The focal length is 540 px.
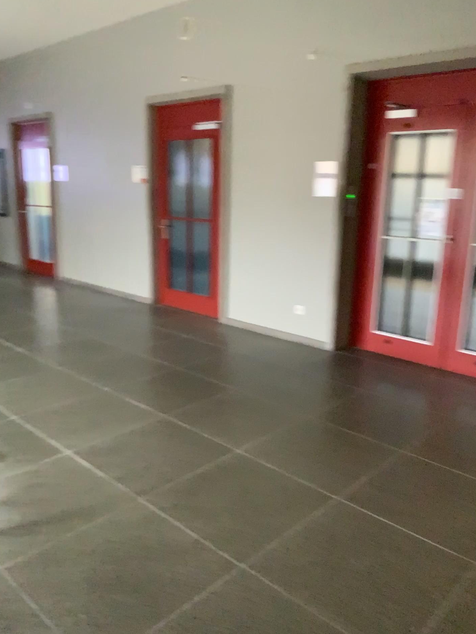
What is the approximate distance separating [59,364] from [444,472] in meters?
3.07

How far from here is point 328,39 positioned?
15.1 feet

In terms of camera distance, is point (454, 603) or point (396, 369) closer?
point (454, 603)

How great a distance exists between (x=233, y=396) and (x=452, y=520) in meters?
1.77

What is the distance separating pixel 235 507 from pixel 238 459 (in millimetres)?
463

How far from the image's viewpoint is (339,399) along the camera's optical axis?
389 centimetres

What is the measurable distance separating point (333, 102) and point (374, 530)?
3.61 meters

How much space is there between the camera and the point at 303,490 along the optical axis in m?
2.73

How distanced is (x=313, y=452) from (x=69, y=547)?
144 cm

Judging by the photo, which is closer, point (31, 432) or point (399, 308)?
point (31, 432)

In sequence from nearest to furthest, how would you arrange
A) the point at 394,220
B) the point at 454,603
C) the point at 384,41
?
1. the point at 454,603
2. the point at 384,41
3. the point at 394,220

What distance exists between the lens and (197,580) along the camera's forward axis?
2088mm

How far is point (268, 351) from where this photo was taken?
4953 mm

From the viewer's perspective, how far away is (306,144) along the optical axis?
492 centimetres

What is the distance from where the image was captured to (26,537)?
7.60 ft

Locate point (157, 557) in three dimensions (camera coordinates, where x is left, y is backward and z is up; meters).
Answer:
(0.33, -2.21, -0.99)

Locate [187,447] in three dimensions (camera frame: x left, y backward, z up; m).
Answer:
(0.29, -3.15, -0.76)

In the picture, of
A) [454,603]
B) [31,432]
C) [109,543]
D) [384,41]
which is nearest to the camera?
[454,603]

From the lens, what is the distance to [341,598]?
2013 millimetres

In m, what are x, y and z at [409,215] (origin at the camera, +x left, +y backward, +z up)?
(-1.47, -4.62, 0.87)

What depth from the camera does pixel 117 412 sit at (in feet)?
11.8

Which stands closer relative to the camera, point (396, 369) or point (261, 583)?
point (261, 583)

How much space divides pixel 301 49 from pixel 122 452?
3.78 metres
